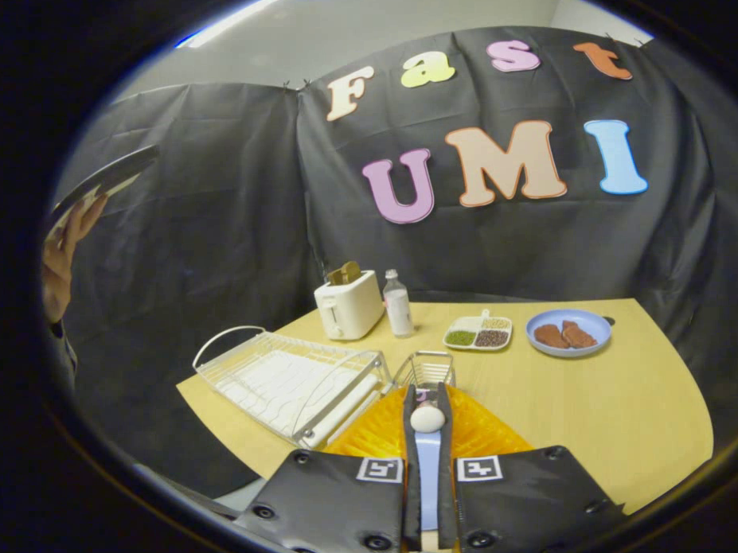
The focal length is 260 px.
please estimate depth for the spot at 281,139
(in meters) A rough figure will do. 1.09 meters
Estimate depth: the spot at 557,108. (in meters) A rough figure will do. 0.49 meters
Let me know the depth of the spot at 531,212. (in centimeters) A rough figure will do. 66 centimeters
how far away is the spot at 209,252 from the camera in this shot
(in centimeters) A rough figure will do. 91 centimeters
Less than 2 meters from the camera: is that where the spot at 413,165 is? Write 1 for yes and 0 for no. 1
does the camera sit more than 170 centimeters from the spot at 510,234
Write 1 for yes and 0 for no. 0
